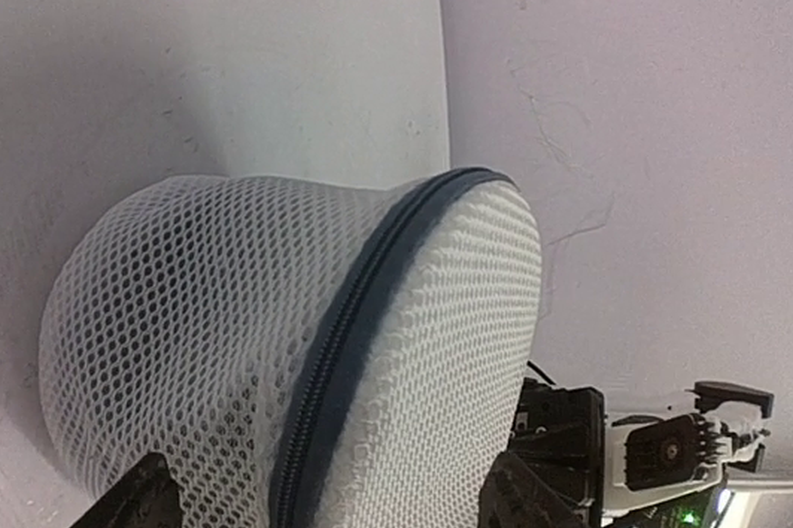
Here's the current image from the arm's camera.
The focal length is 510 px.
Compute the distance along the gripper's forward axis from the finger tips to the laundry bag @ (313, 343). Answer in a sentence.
The forward distance from the fingertips along the gripper's pointing direction to the laundry bag is 25 mm.
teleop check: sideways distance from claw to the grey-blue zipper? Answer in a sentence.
Measured left/right from the fingertips, the grey-blue zipper sits 2 mm left.
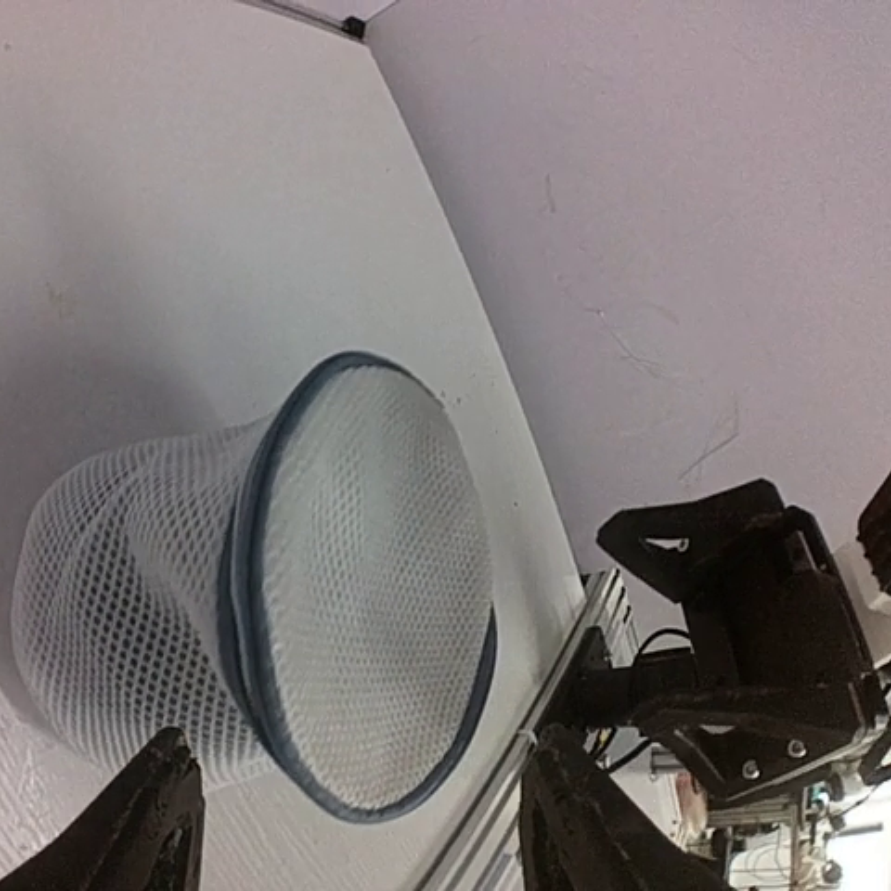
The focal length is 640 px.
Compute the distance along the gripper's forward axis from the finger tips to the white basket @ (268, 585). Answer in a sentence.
The forward distance from the fingertips along the gripper's pointing direction to the white basket is 60 mm.
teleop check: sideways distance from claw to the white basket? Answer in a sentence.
Measured left/right from the fingertips, the white basket sits 24 mm left.
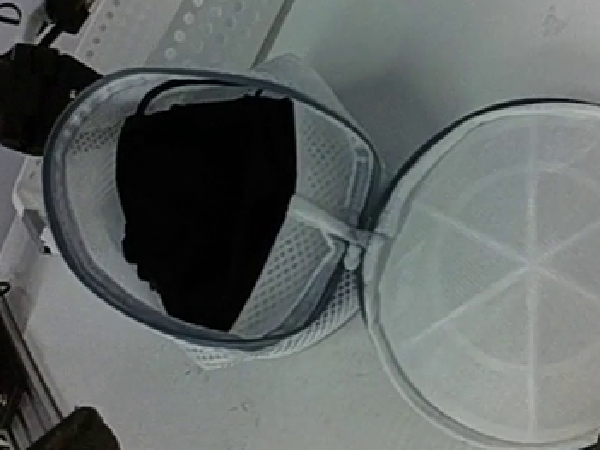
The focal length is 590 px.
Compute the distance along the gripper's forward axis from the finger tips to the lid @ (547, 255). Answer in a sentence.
The forward distance from the fingertips along the gripper's pointing direction to the lid @ (547, 255) is 137 mm.
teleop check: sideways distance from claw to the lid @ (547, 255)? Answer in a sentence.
Measured left/right from the fingertips, the lid @ (547, 255) sits 81 mm right.
